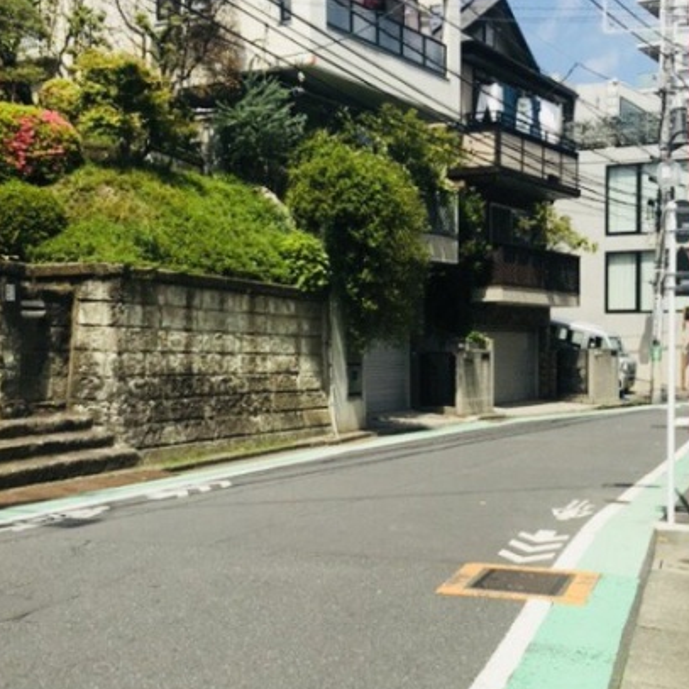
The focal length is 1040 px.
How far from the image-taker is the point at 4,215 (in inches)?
620

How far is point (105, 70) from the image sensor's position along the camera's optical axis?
1839 cm

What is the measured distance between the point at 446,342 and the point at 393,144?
6258mm

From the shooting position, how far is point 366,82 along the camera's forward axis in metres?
25.3

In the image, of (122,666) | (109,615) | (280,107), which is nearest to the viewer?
(122,666)

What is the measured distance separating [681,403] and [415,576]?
28761 mm

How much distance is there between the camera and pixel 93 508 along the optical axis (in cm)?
1152

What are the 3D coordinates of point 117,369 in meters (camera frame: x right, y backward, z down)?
(-3.23, -15.12, 0.37)

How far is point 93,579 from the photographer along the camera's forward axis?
7.84 metres

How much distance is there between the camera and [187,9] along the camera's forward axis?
22.7m

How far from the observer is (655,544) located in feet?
31.1

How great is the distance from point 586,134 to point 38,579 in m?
37.4

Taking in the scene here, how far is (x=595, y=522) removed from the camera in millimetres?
10590

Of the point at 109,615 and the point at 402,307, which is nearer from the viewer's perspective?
the point at 109,615

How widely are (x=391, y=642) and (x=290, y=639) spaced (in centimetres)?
62

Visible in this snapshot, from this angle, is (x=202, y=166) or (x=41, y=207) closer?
(x=41, y=207)

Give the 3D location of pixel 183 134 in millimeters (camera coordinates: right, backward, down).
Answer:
(-3123, -20885, -4084)

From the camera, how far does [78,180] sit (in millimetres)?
17644

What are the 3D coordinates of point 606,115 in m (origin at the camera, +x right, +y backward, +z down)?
(10.78, -42.89, -9.37)

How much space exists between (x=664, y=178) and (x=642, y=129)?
1254 inches

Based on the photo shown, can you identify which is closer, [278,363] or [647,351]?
[278,363]

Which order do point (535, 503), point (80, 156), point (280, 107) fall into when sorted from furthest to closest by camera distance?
point (280, 107) → point (80, 156) → point (535, 503)

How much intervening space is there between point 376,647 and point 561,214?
39.4m
